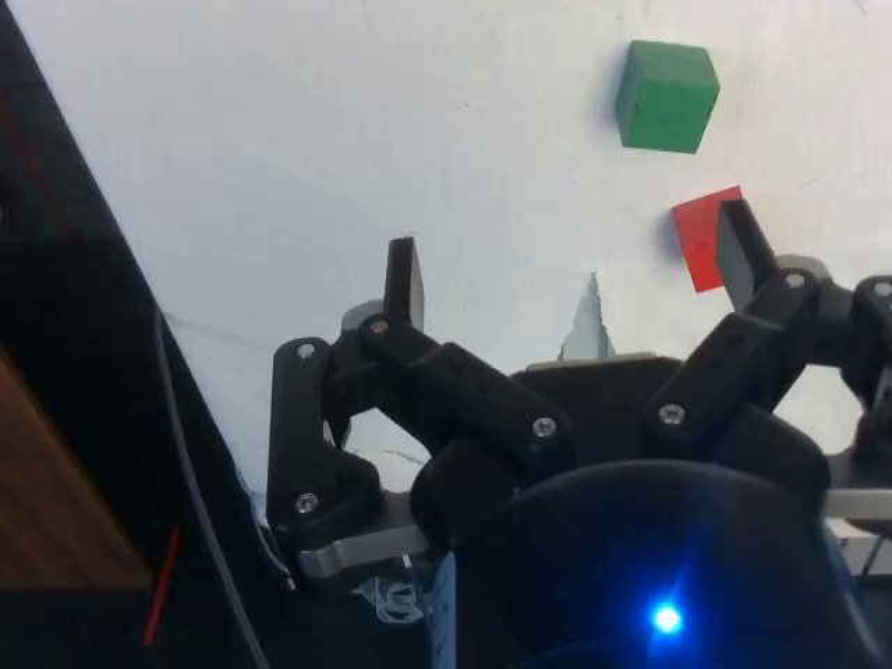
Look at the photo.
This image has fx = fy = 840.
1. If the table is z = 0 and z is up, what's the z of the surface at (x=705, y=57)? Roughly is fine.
Its height is 0.02 m.
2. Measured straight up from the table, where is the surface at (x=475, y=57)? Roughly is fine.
Its height is 0.00 m.
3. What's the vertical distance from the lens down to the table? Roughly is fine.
The camera is at 0.53 m.
